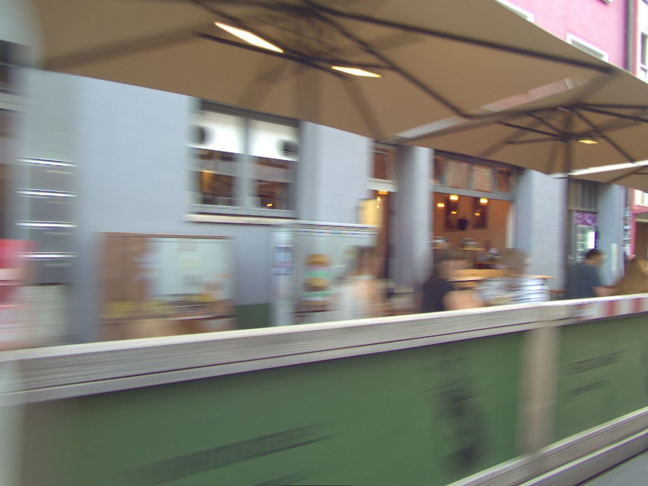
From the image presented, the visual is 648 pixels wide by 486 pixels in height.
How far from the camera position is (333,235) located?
5744 millimetres

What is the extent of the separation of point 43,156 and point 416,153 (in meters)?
5.64

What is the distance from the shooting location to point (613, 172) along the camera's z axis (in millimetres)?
7525

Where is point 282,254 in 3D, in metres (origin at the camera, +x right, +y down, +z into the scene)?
(-0.57, 0.16, 5.48)

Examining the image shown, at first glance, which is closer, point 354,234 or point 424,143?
point 424,143

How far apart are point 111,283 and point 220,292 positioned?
4.00ft

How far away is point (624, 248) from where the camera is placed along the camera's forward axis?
11.4m

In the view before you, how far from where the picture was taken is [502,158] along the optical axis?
240 inches

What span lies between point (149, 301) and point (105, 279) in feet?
1.71

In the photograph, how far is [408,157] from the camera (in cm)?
745

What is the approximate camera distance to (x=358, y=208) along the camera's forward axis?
642 cm

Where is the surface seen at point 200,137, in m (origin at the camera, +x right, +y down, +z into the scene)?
(-1.72, -1.41, 5.51)

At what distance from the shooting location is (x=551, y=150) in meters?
5.95

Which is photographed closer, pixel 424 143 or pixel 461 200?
pixel 424 143

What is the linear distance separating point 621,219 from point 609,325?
1051cm

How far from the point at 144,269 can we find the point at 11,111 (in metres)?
2.45

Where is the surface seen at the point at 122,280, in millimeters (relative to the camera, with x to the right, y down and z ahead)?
(-2287, 411, 4464)

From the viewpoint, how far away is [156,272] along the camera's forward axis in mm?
4611

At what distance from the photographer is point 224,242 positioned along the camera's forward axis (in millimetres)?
5039

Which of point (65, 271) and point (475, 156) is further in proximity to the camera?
point (475, 156)

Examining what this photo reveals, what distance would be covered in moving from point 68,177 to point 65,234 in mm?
614

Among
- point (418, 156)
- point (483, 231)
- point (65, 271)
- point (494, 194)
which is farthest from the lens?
point (483, 231)

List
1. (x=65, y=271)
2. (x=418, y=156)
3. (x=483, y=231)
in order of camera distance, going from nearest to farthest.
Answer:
(x=65, y=271), (x=418, y=156), (x=483, y=231)
